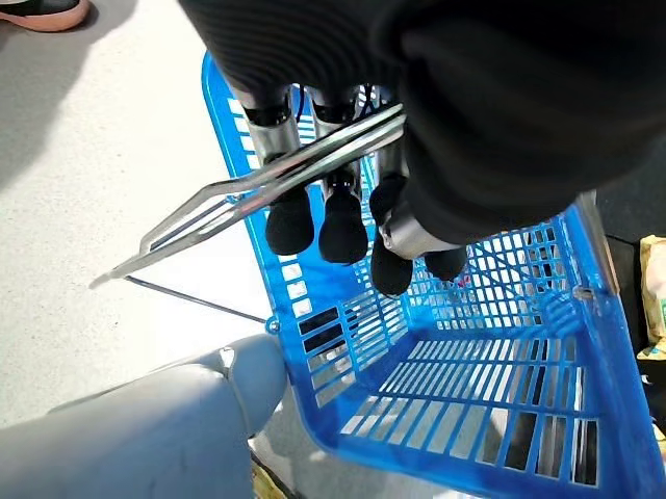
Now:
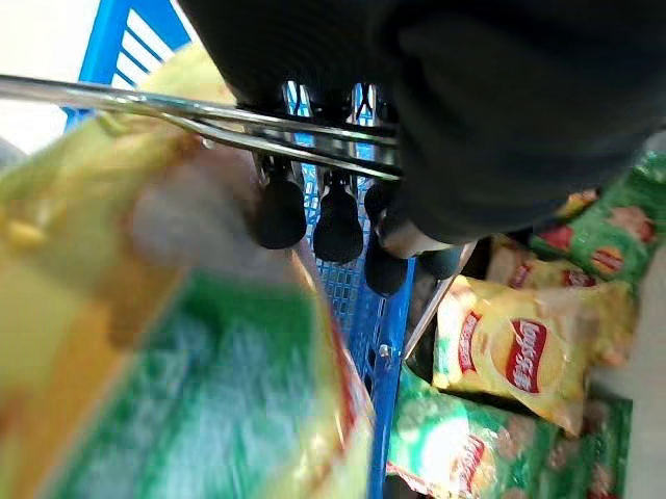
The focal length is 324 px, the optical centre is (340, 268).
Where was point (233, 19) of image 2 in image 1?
on the gripper
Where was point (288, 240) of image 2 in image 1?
moved
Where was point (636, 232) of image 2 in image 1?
out of view
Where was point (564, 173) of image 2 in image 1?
on the gripper
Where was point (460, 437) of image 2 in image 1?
out of view
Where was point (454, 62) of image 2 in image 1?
on the gripper
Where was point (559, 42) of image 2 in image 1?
on the gripper
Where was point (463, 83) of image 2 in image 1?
on the gripper
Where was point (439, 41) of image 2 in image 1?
on the gripper
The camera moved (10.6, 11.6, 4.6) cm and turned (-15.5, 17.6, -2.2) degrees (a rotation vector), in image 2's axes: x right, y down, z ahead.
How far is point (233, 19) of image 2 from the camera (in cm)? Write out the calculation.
In image 1: it moves with the camera, so can't triangulate
Depth ≈ 6.2 cm
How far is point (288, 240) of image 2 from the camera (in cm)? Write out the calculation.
In image 1: it moved, so can't triangulate
Depth ≈ 11.6 cm
